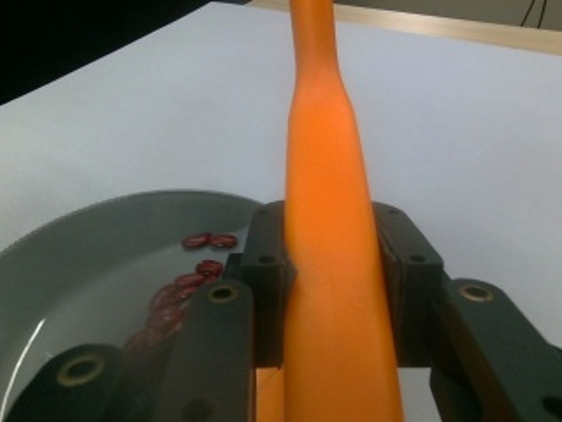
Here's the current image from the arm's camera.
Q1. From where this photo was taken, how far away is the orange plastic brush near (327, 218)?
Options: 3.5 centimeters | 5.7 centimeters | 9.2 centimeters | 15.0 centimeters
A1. 9.2 centimeters

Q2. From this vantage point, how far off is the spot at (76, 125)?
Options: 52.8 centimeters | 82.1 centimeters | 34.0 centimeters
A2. 34.0 centimeters

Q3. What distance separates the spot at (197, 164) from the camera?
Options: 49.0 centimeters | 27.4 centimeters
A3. 27.4 centimeters

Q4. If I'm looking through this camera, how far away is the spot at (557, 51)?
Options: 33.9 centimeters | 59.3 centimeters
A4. 33.9 centimeters

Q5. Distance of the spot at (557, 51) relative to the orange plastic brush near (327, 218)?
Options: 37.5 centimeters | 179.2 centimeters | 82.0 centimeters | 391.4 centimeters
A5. 37.5 centimeters

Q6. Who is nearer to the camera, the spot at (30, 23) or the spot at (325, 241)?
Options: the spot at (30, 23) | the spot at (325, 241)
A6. the spot at (325, 241)

